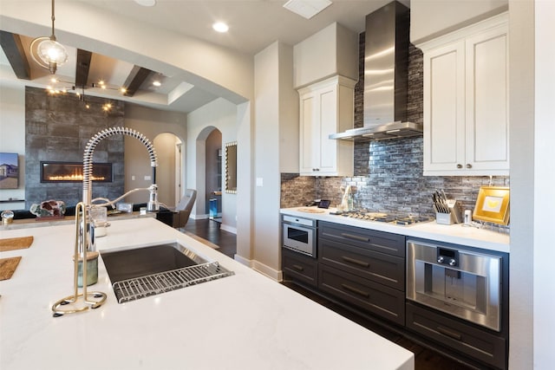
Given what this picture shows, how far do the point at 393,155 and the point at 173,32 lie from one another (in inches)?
111

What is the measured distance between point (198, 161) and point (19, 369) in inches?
292

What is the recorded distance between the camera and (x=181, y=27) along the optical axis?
3.03 m

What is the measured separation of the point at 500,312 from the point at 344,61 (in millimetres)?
2675

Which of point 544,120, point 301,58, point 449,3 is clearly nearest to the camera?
point 544,120

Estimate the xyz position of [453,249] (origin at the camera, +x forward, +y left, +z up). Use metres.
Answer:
(1.88, -1.21, -0.44)

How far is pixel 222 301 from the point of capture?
0.93 metres

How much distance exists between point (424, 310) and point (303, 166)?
201 centimetres

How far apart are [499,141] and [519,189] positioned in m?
0.59

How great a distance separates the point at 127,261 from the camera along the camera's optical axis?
163 cm

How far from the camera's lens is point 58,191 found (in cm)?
621

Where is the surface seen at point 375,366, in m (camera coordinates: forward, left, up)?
(0.62, -0.22, -0.41)

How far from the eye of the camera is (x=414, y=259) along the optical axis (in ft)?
6.82

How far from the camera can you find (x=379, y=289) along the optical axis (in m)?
2.31

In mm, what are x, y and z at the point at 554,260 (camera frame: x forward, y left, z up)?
(1436, -1460, -398)

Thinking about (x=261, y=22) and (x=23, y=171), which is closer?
(x=261, y=22)

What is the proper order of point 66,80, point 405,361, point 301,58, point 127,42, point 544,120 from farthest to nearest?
point 66,80
point 301,58
point 127,42
point 544,120
point 405,361

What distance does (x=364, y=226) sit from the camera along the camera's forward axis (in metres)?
2.40

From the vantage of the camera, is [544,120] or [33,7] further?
[33,7]

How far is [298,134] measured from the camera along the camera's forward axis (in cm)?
354

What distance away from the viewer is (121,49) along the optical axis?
2801 mm

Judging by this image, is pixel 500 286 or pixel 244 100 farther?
pixel 244 100

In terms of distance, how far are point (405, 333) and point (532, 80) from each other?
1959 mm
